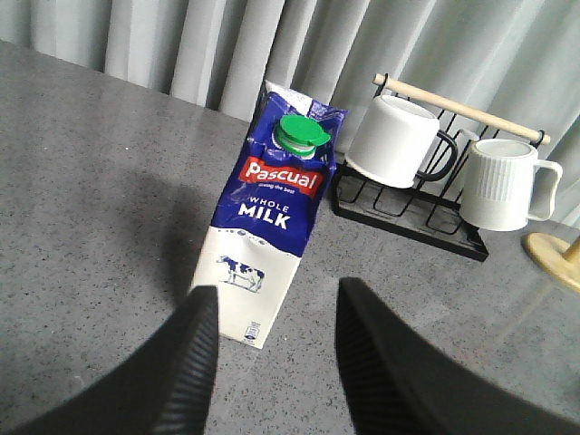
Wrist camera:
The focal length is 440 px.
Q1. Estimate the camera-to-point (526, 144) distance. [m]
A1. 0.573 m

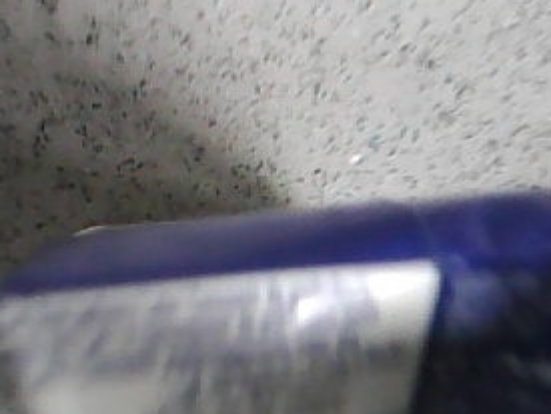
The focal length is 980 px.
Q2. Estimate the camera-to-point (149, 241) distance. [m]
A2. 0.107 m

